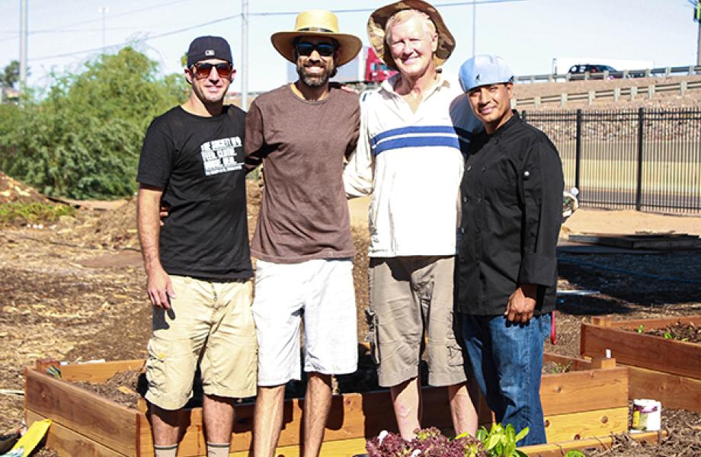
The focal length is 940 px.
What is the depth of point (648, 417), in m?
5.680
